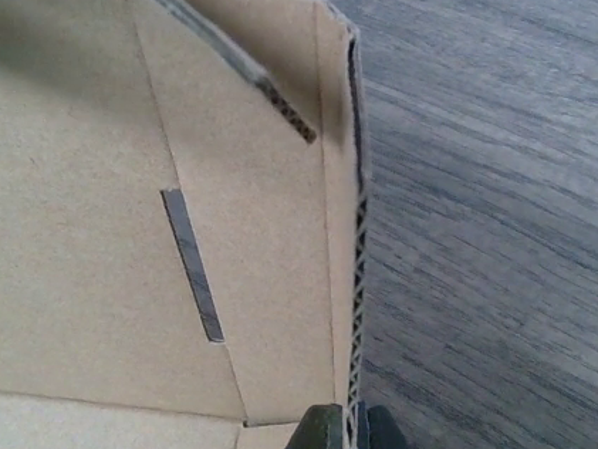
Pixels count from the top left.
Is the surface at x=591, y=137 at less than 10 inches from the camera? (Y/N)
=> Y
How far off is the surface at x=169, y=77 from whoever took this picture? No need to be exact.
=> I'd estimate 3 inches.
How much distance separates the camera from the surface at x=419, y=418? No need to be exact.
=> About 6 inches from the camera.
How far does the surface at x=411, y=4 sit from the surface at x=398, y=284? No need to be exact.
=> Somewhere around 6 inches.
Would you say the surface at x=411, y=4 or the surface at x=398, y=284 is farther from the camera?
=> The farther one is the surface at x=411, y=4.
